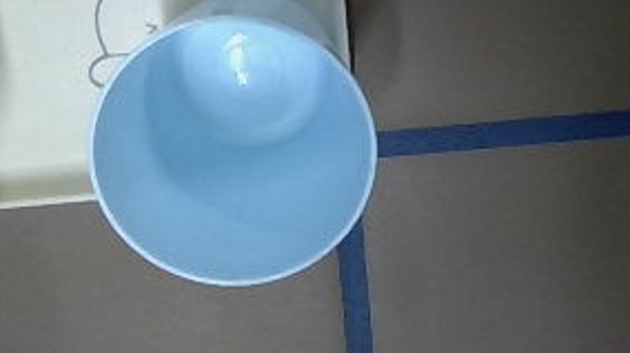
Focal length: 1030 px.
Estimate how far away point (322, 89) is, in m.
0.321
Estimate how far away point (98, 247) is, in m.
0.362
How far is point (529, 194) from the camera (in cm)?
36.5
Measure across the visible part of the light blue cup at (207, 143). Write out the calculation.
Actual size: about 7.5 cm
Edges: (97, 116), (372, 185)
Size in the image = sqrt((372 - 97)^2 + (185 - 116)^2) = 284 px
